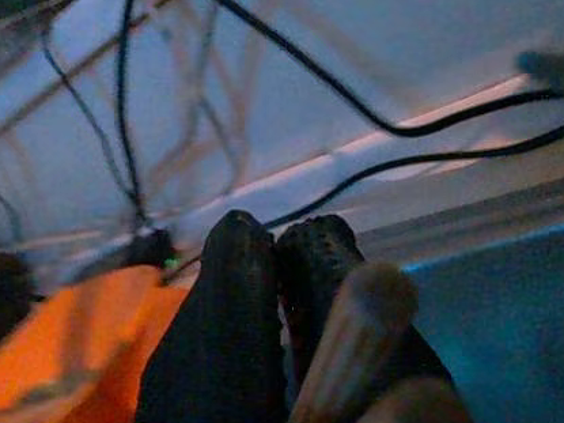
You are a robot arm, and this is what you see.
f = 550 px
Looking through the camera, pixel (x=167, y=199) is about 489 mm away.
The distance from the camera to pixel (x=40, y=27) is 425 mm.
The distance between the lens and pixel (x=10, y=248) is 660 mm.
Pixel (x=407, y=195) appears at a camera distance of 376 mm.
